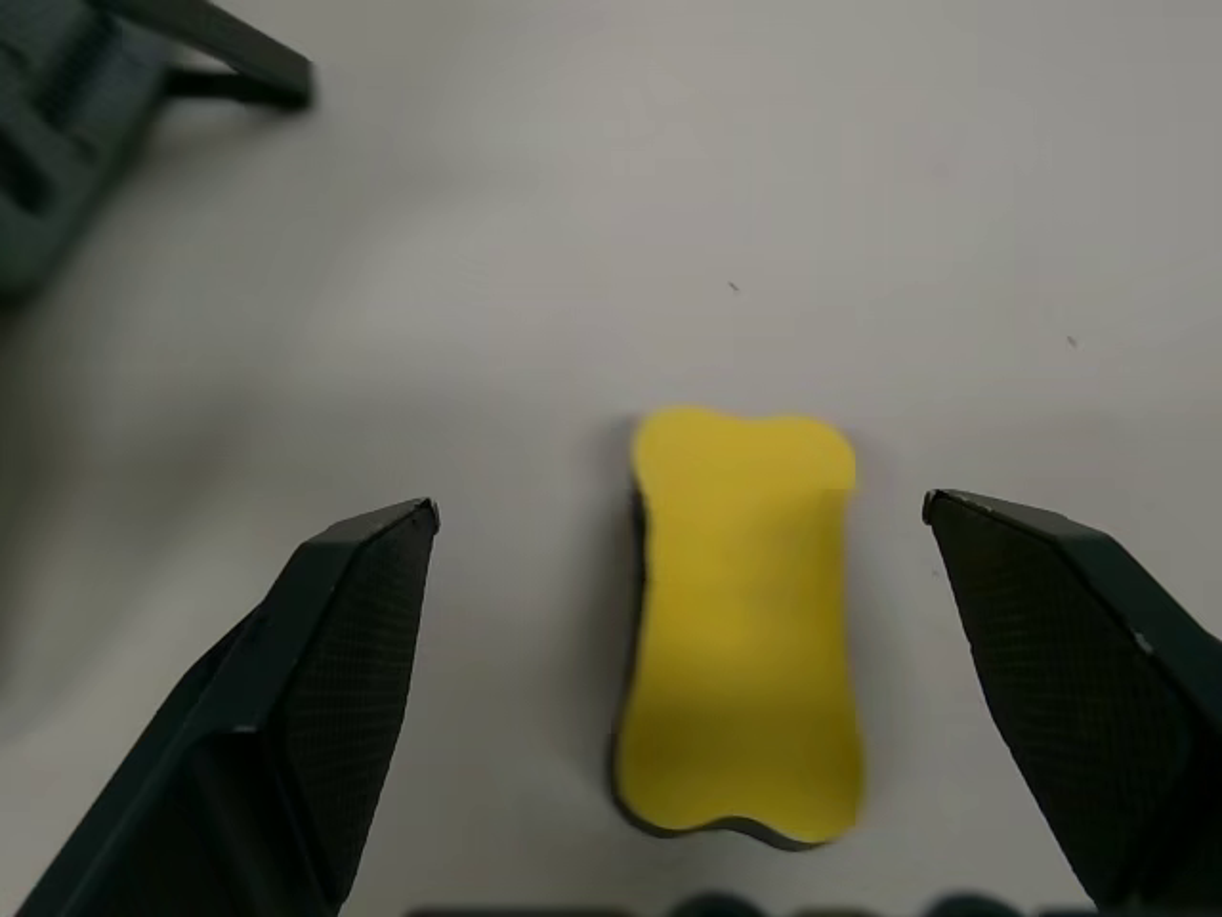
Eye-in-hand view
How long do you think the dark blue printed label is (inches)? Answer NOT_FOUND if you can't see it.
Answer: NOT_FOUND
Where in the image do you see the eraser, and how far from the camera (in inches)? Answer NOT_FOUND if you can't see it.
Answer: [741, 621], 4.7in
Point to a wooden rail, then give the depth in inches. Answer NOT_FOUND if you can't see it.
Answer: NOT_FOUND
